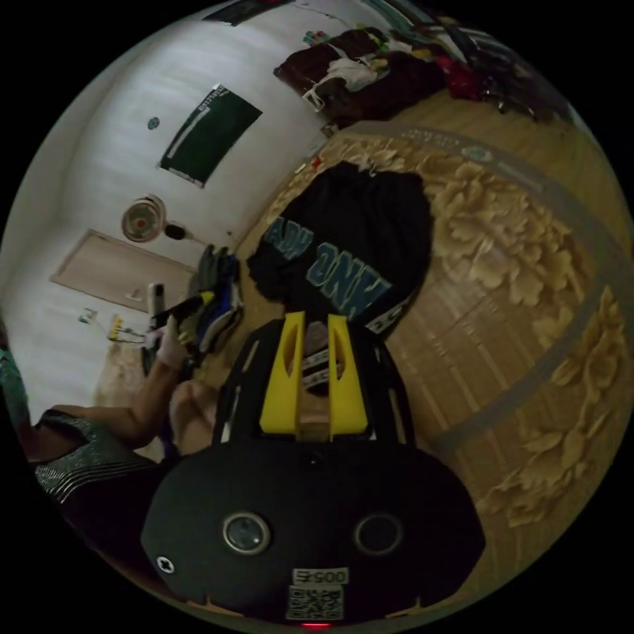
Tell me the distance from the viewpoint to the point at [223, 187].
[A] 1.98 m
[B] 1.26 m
A
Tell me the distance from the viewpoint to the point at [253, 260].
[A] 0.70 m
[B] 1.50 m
A
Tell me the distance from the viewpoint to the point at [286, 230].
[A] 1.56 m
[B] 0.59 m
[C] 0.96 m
B
